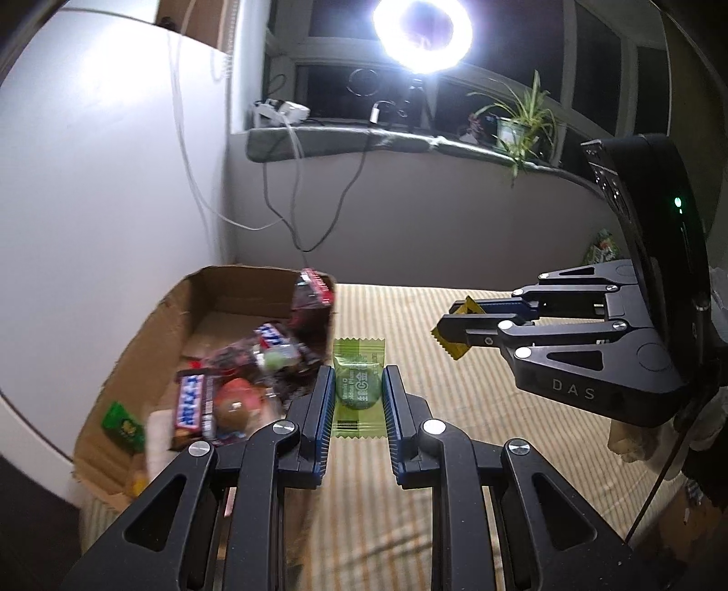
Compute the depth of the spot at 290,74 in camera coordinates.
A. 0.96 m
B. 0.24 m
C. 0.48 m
A

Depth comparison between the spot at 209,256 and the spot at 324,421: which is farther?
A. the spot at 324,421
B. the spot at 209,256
B

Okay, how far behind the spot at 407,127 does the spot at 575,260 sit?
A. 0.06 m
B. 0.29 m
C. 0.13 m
C

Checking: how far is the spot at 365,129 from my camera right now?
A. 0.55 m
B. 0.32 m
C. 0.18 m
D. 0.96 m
A

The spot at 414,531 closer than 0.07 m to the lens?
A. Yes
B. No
B

